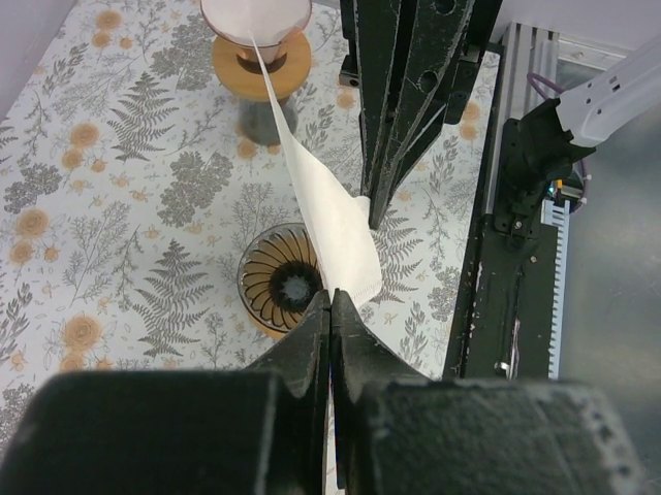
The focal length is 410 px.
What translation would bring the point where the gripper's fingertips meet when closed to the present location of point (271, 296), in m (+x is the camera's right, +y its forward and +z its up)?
(-0.067, 0.280, -0.031)

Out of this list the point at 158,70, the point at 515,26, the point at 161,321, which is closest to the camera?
the point at 161,321

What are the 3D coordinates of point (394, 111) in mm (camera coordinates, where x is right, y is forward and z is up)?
(28, 197, 67)

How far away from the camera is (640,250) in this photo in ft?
1.988

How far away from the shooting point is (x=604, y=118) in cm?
44.5

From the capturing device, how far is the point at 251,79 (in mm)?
476

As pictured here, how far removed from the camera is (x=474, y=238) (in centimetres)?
60.7

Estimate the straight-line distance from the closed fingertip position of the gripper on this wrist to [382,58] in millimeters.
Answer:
115

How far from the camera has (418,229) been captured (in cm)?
59.1

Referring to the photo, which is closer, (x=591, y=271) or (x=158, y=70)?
(x=591, y=271)

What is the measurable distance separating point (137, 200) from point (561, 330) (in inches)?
24.50

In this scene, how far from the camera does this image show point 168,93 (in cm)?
62.5

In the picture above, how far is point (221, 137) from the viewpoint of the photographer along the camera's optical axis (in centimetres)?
60.9

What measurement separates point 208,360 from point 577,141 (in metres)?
0.527

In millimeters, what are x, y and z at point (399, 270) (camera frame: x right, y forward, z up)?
(88, 570, -31)

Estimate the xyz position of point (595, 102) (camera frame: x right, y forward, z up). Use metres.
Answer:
(0.288, 0.446, 0.163)

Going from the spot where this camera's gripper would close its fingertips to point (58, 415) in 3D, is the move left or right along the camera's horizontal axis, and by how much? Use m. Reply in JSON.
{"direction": "left", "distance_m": 0.020}

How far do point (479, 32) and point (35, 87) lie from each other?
68.3 cm

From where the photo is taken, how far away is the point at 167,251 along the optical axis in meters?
0.552

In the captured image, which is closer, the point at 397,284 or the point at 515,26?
the point at 397,284

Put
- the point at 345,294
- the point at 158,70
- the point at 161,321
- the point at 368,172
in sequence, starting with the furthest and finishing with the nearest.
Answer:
the point at 158,70, the point at 161,321, the point at 368,172, the point at 345,294

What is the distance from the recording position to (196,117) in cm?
61.6

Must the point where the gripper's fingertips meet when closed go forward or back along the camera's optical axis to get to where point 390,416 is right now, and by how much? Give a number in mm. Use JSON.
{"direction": "back", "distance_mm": 117}

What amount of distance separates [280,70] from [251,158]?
0.511 ft

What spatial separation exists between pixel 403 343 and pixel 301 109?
1.268 ft

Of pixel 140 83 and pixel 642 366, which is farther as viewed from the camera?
pixel 140 83
